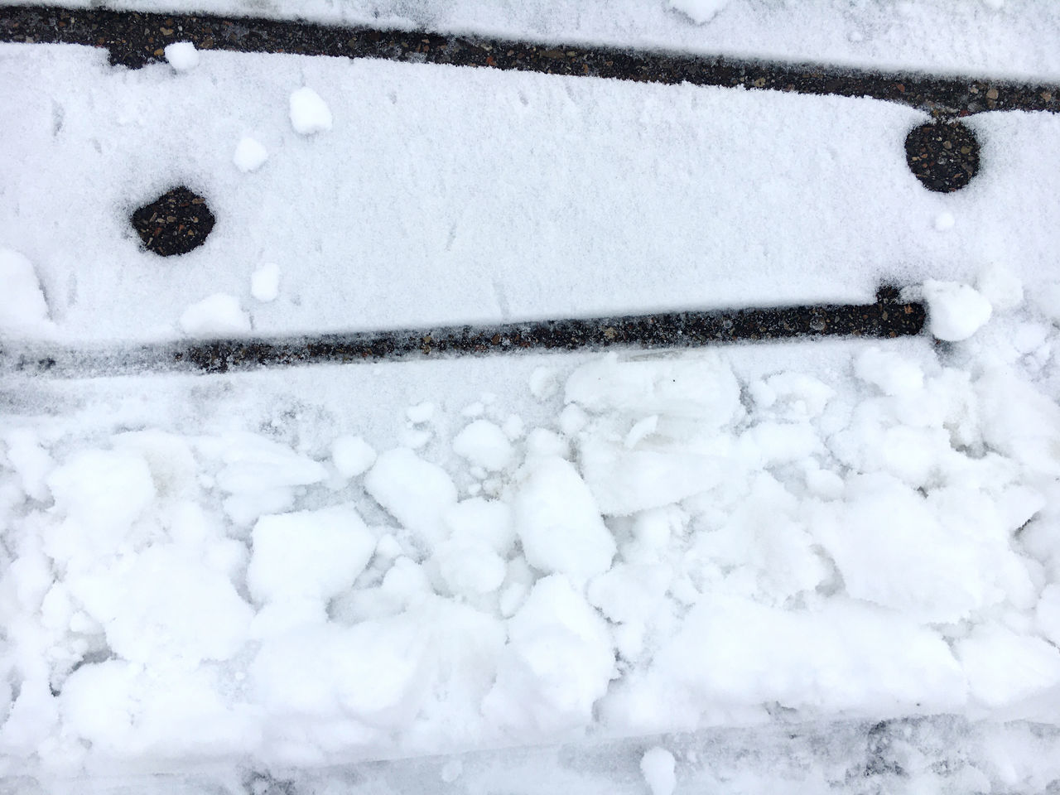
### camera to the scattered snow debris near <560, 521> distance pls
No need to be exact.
79 centimetres.

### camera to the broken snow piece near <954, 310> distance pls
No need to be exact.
85 centimetres.

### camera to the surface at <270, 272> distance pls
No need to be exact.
86 centimetres.

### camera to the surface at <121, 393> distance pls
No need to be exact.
85 centimetres.

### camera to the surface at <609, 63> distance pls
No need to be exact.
90 centimetres.

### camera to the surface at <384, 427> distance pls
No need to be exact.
85 centimetres.

